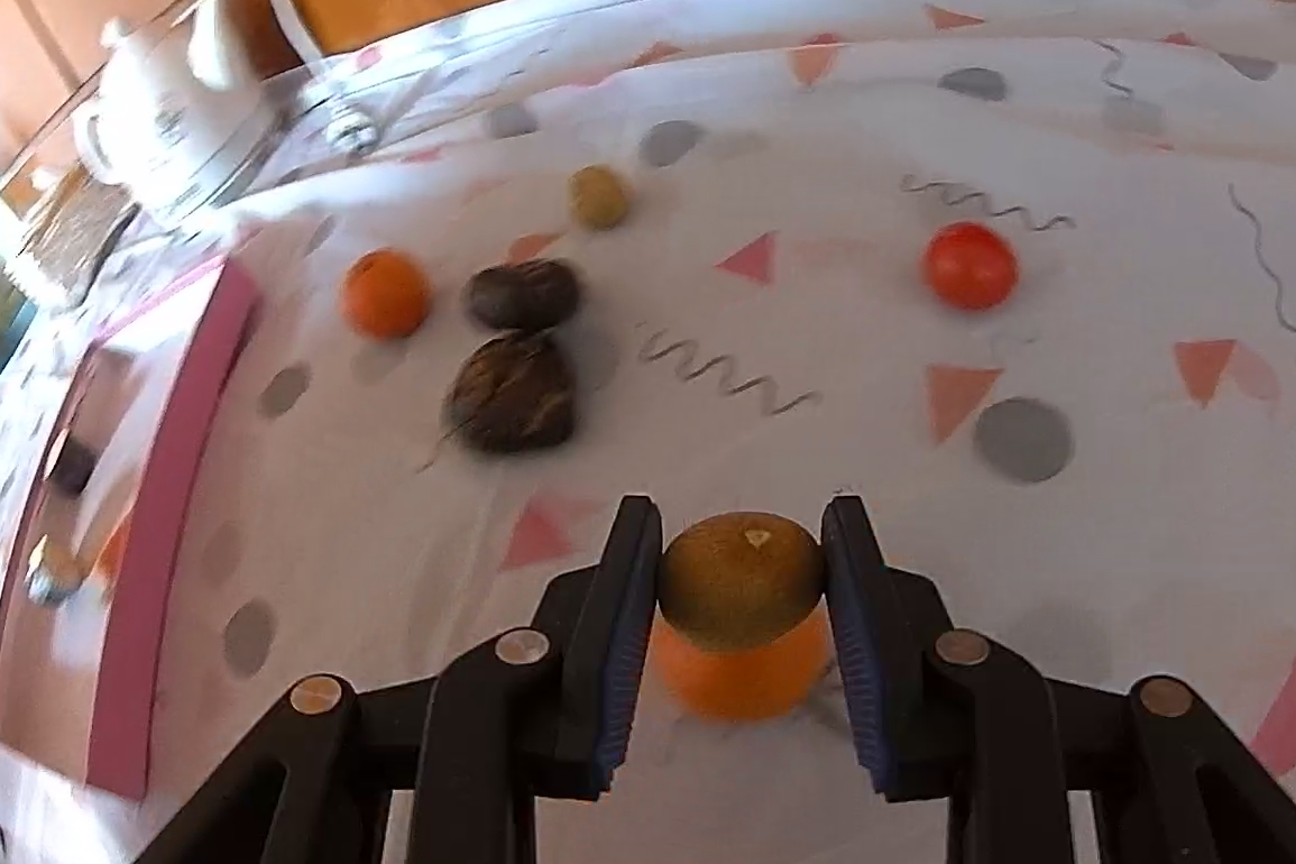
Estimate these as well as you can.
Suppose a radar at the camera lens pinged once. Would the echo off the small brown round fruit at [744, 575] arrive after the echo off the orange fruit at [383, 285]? no
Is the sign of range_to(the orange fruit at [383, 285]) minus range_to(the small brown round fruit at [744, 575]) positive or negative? positive
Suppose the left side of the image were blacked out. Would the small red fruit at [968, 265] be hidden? no
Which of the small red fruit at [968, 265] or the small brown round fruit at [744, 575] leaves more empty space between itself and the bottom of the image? the small red fruit
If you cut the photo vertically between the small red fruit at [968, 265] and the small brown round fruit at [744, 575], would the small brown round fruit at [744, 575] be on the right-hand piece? no
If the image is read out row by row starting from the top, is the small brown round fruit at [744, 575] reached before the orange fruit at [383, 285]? no
